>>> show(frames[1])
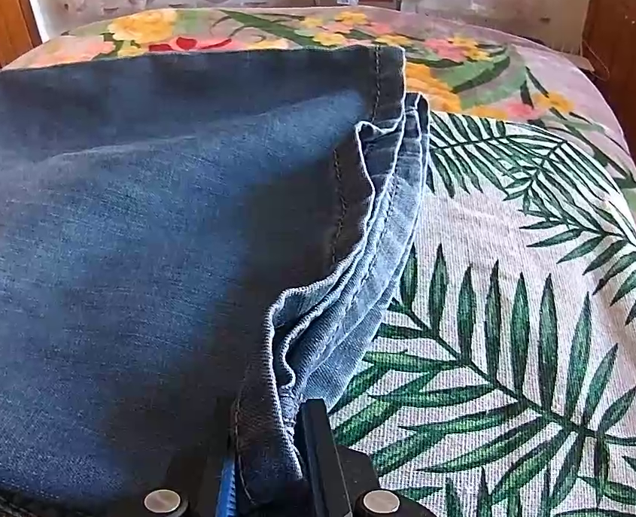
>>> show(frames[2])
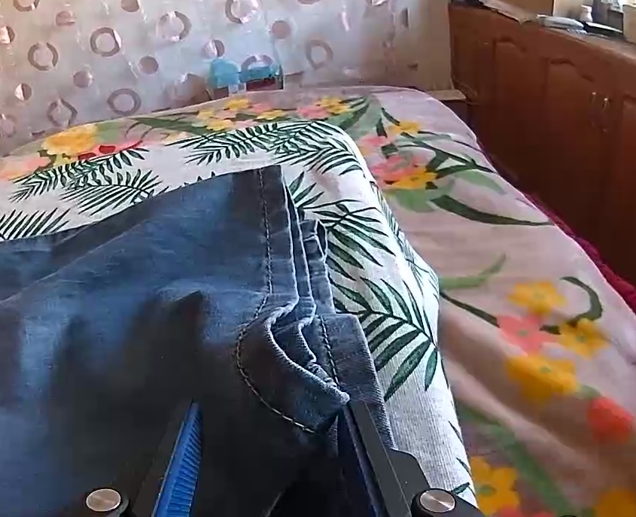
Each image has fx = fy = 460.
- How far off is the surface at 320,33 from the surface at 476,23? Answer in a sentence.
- It's about 26.1 in.
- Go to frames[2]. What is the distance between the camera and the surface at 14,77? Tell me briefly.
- Approximately 68.0 in.
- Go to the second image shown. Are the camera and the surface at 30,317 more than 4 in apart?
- yes
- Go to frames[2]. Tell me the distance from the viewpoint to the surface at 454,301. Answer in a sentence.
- Its depth is about 22.9 in.
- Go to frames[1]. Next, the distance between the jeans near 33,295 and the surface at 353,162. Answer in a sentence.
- It comes to 4.9 in.
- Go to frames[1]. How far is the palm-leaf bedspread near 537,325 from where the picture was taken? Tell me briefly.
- 5.7 in, roughly.
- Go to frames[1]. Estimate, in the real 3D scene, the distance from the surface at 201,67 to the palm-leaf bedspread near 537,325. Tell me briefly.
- Close to 7.4 in.
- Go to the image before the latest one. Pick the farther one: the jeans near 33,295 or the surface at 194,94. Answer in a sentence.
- The surface at 194,94 is the more distant one.
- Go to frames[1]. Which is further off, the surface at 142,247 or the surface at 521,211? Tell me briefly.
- Looks like the surface at 521,211.
